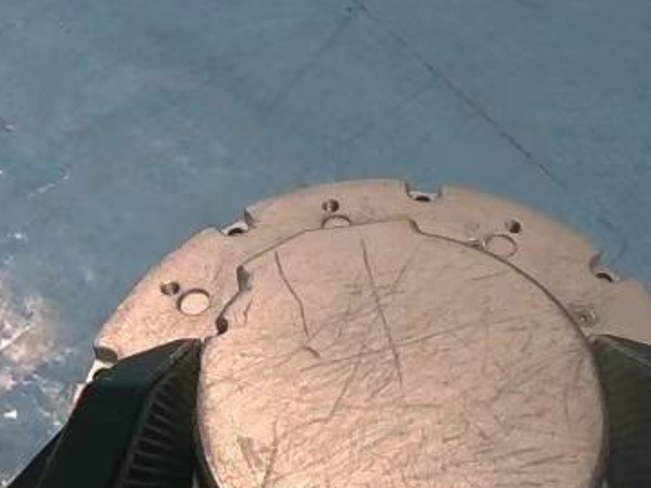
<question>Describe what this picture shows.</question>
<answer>A scratched, round metal part with notches and holes around its rim sits between two dark gripper fingers above a worn blue surface.</answer>
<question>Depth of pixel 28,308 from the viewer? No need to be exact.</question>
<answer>16 cm.</answer>
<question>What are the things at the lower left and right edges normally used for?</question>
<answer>Gripping and holding objects</answer>
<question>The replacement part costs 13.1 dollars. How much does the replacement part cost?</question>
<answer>13.1 dollars</answer>
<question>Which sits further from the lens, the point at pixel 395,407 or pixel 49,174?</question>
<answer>Pixel 49,174.</answer>
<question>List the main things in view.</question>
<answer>Round metal part, two dark gripper fingers, blue surface</answer>
